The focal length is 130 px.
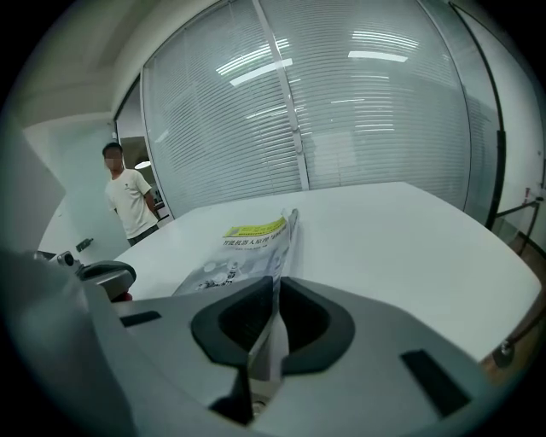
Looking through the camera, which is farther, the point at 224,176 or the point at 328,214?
the point at 224,176

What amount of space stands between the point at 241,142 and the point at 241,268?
592 mm

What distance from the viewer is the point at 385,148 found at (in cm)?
42.0

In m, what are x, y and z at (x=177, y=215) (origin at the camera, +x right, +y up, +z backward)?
(-0.814, -0.010, -0.902)

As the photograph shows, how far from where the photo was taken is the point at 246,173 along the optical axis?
62.9cm

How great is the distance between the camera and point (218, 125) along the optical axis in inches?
21.82

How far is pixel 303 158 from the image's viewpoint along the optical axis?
526mm

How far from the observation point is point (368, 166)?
472 mm

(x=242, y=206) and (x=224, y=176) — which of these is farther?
(x=224, y=176)

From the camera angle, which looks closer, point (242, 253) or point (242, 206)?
point (242, 253)

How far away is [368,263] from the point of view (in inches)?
6.17

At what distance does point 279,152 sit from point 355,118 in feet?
1.183

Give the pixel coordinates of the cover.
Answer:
[272, 318]

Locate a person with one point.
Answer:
(128, 201)

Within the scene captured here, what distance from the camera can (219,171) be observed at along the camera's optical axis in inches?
25.95

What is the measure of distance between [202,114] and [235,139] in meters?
0.266

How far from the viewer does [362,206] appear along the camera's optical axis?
31.4 cm

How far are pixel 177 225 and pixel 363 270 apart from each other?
685 millimetres

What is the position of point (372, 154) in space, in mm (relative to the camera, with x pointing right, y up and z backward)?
(412, 255, -449)
